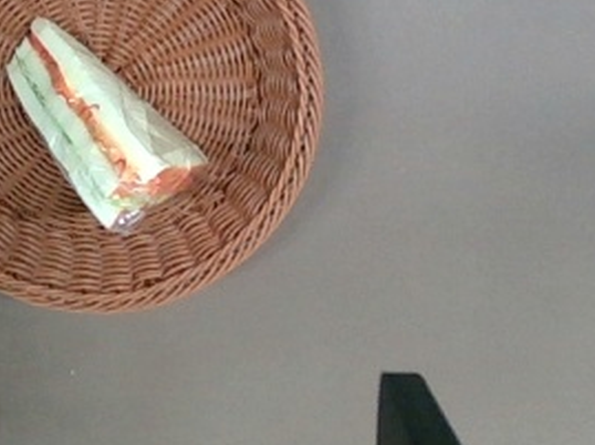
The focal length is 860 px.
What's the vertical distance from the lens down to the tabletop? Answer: 59.6 cm
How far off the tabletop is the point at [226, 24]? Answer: 1.6 cm
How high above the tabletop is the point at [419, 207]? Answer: 0.0 cm
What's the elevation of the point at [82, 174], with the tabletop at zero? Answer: 11.0 cm
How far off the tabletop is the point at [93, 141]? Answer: 10.1 cm
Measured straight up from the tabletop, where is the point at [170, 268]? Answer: 4.6 cm
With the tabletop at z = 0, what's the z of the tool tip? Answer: 44.6 cm
